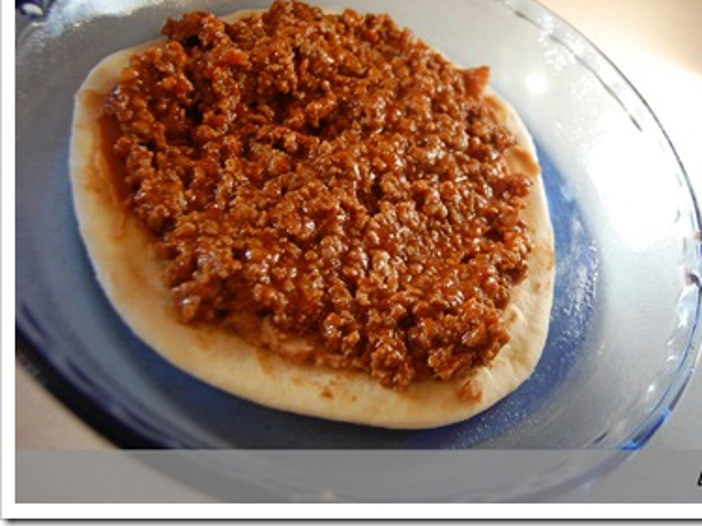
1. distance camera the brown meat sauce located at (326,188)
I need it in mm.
427 millimetres.
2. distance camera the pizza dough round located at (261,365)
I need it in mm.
394 millimetres.
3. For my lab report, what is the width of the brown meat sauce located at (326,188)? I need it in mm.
140 millimetres.
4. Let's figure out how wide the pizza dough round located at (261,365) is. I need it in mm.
137 millimetres.
